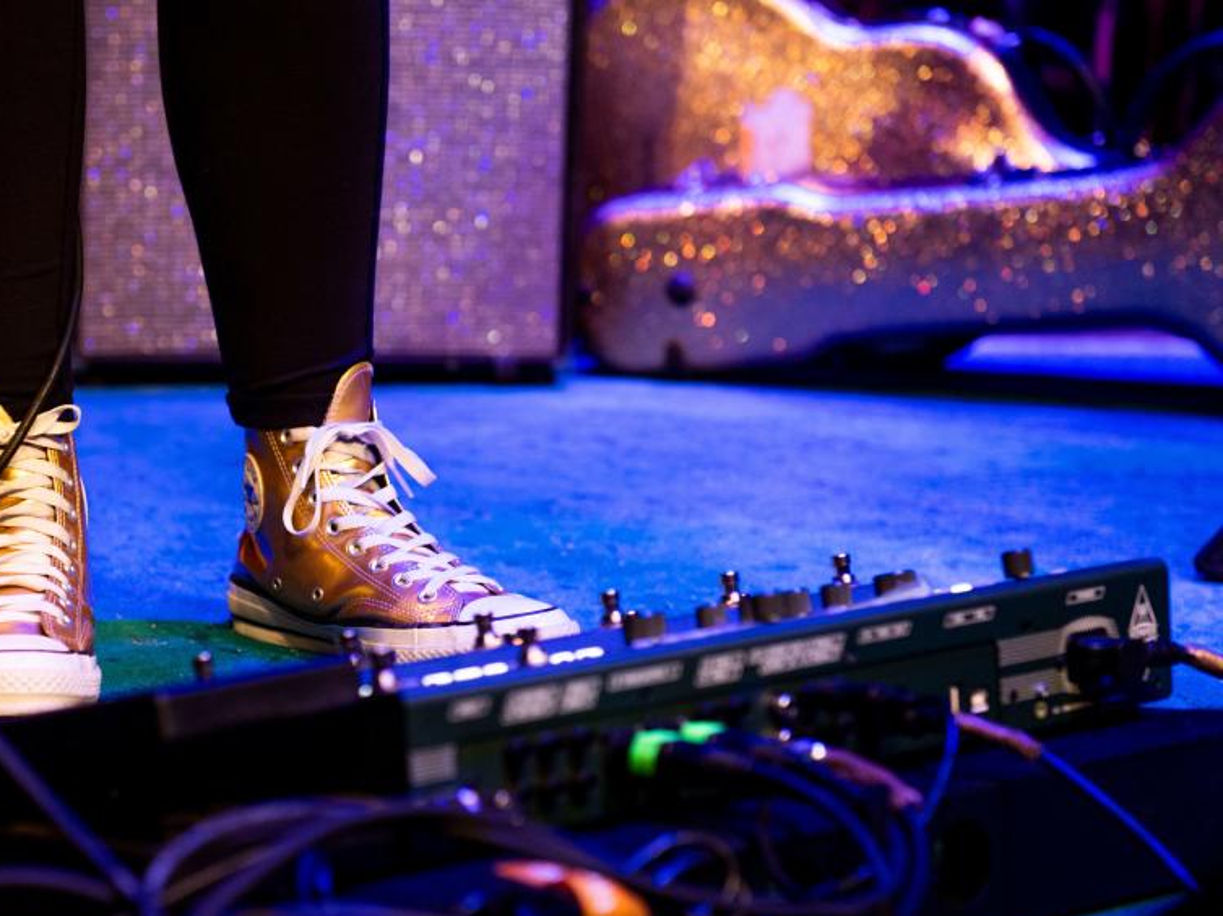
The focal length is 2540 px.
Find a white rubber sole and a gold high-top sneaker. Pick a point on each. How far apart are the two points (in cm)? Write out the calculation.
White rubber sole: at (400, 640), depth ≈ 170.1 cm
Gold high-top sneaker: at (358, 544), depth ≈ 174.0 cm
Offset across the image ≈ 7.0 cm
Depth offset = 174.0 - 170.1 = 3.9 cm
Distance = √(offset across the image² + depth offset²) = √(7.0² + 3.9²) = 8.0 cm
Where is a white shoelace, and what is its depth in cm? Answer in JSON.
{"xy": [13, 525], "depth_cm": 164.9}
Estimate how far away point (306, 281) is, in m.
1.752
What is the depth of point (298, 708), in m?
1.184
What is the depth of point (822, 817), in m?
1.200
